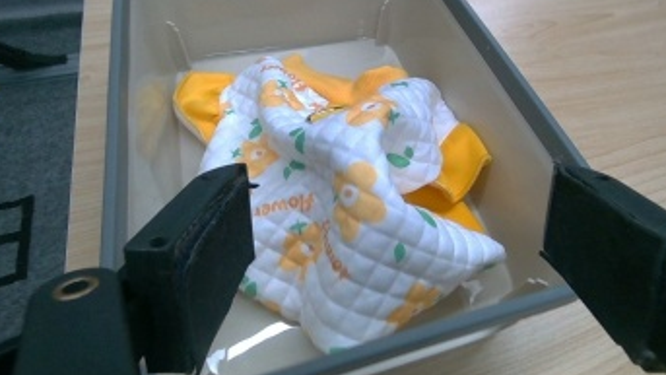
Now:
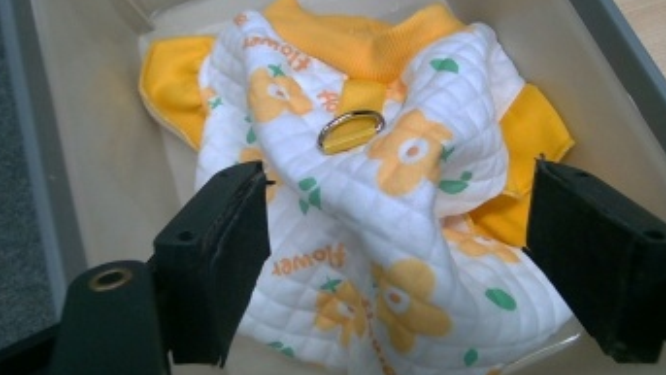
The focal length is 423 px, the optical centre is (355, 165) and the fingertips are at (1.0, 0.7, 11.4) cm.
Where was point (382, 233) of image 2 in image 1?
[344, 147]
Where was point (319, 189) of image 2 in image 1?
[304, 132]
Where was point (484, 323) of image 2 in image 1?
[410, 220]
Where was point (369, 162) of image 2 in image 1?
[341, 112]
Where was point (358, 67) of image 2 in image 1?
[340, 98]
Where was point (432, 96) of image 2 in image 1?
[388, 90]
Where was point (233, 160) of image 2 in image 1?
[235, 149]
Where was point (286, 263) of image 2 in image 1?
[266, 206]
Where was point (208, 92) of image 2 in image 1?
[226, 105]
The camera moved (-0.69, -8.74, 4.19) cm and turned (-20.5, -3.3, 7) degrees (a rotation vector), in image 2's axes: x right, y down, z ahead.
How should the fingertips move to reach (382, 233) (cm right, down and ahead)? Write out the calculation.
In image 1: (344, 147)
Lens distortion: small
Corrected for the turn = (344, 147) rotated by (20.5, 3.3, -7) degrees = (357, -14)
Disparity in y = -14 - 233 = -247 px
Pixels from centre = -14 - 165 = -179 px
Depth = (focal length · move down - pixels from centre · move ahead) / disparity = (423 · (-8.74) - (-179) · 4.19) / (-247) = (-3697.02 - (-750.01)) / (-247) = -2947.01 / (-247) = 11.9 cm
Right of the camera = (x - centre x) · depth / focal length = (382 - 355) · 11.9 / 423 = 0.8 cm
Down from the camera = (y - centre y) · depth / focal length = (233 - 165) · 11.9 / 423 = 1.9 cm
From the fingertips = (right, down, depth) - fingertips = (0.8, 1.9, 11.9) - (1.0, 0.7, 11.4) = (-0.2, 1.2, 0.5) cm
Would closing now pinch that exact spot? maybe
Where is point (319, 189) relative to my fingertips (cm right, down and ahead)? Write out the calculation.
In image 1: (304, 132)
Lens distortion: small
Corrected for the turn = (304, 132) rotated by (20.5, 3.3, -7) degrees = (311, -25)
Disparity in y = -25 - 189 = -214 px
Pixels from centre = -25 - 165 = -190 px
Depth = (focal length · move down - pixels from centre · move ahead) / disparity = (423 · (-8.74) - (-190) · 4.19) / (-214) = (-3697.02 - (-796.1)) / (-214) = -2900.92 / (-214) = 13.6 cm
Right of the camera = (x - centre x) · depth / focal length = (319 - 355) · 13.6 / 423 = -1.2 cm
Down from the camera = (y - centre y) · depth / focal length = (189 - 165) · 13.6 / 423 = 0.8 cm
From the fingertips = (right, down, depth) - fingertips = (-1.2, 0.8, 13.6) - (1.0, 0.7, 11.4) = (-2.2, 0.1, 2.2) cm
Would closing now pinch that exact spot? no
